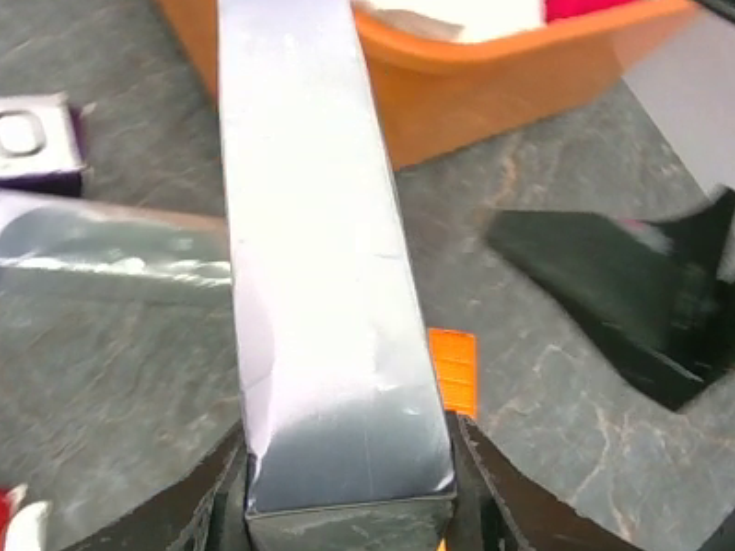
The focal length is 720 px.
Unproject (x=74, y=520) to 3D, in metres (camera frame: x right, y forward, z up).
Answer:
(-0.144, 0.342, -0.120)

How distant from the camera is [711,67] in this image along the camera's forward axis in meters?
0.618

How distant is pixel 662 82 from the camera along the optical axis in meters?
0.652

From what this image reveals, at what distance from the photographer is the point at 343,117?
6.90 inches

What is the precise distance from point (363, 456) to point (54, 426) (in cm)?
28.9

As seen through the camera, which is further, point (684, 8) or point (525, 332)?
point (525, 332)

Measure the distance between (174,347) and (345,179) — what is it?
0.266 m

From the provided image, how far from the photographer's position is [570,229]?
0.235 m

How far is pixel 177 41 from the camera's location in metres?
0.485

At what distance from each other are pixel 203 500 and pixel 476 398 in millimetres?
380

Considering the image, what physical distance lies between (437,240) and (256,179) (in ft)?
1.146

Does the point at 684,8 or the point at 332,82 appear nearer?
the point at 332,82

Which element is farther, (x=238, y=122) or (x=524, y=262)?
(x=524, y=262)

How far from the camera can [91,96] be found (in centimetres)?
44.4

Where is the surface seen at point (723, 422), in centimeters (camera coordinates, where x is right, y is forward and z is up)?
(27.0, 53.7, -11.2)

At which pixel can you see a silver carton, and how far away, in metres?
(315, 251), 0.147 metres

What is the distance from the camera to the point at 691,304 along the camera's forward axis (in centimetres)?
23.2

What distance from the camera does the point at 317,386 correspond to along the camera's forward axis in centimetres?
12.7
